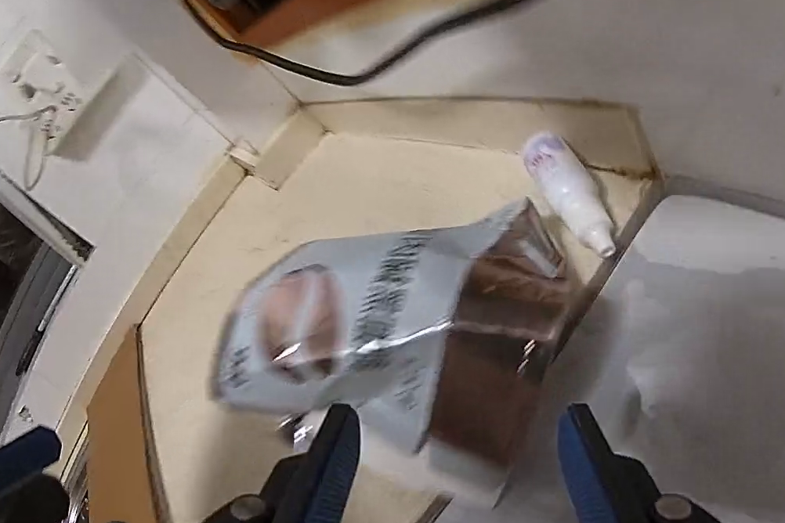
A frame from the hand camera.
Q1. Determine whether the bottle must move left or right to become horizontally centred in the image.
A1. left

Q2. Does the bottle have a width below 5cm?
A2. yes

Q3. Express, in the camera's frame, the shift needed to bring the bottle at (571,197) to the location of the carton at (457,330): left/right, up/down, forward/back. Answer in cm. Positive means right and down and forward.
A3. (-5.0, 5.2, -6.0)

